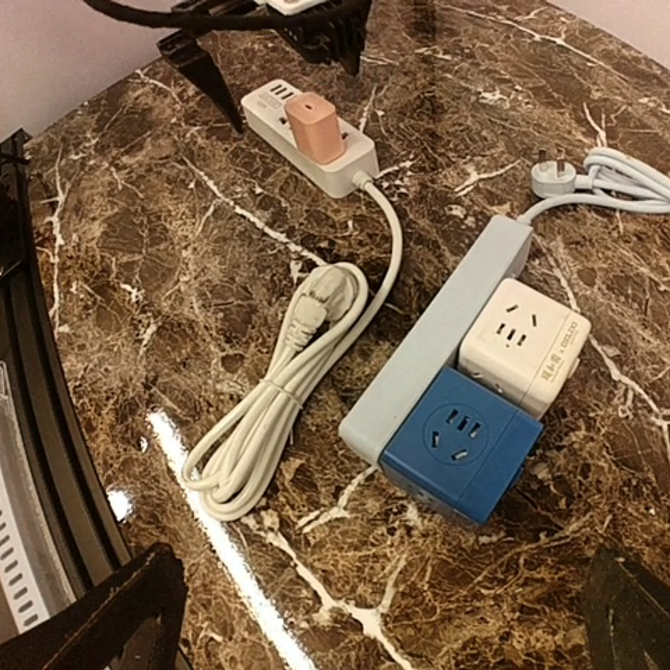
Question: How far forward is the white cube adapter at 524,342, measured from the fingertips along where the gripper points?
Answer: Approximately 156 mm.

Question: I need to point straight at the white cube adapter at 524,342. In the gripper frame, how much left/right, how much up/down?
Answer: Shift 72 mm right and 21 mm down.

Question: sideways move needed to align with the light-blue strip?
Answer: About 29 mm right.

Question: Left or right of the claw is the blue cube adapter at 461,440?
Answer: Looks like right.

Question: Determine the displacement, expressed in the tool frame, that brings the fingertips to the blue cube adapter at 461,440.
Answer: The gripper should go 36 mm right, 52 mm down and 116 mm forward.

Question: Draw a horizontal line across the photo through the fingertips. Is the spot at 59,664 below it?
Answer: Yes.

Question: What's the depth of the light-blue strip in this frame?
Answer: Close to 258 mm.

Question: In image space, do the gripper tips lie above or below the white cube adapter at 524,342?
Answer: The gripper tips appear below the white cube adapter at 524,342 in the camera image.

